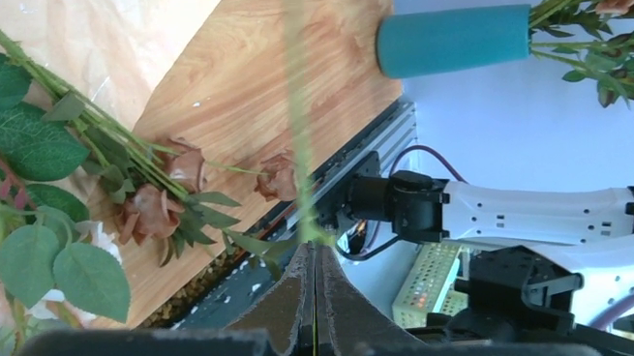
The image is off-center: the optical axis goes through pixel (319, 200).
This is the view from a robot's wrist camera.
The camera defines the axes x right, y down, z forward. What's the position of the vase relative to it in millimeters?
174, -230, 606
